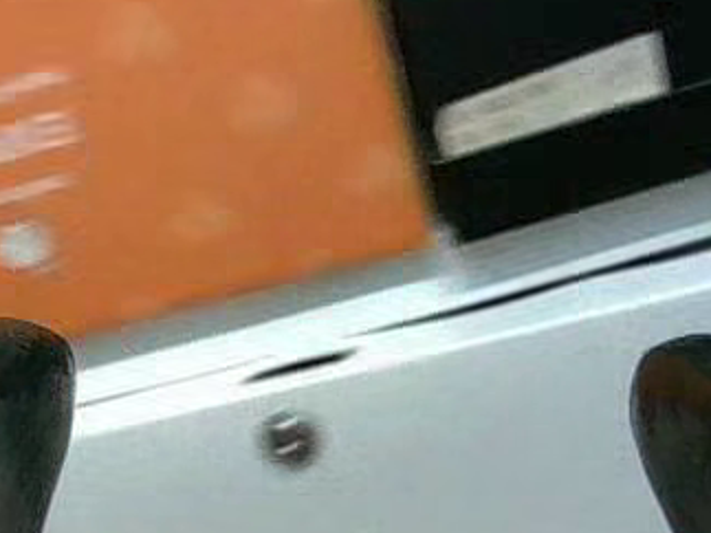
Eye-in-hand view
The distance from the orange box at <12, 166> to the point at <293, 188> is 9.5 cm.
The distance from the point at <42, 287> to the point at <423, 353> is 13.7 cm.
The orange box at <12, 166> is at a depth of 29.4 cm.
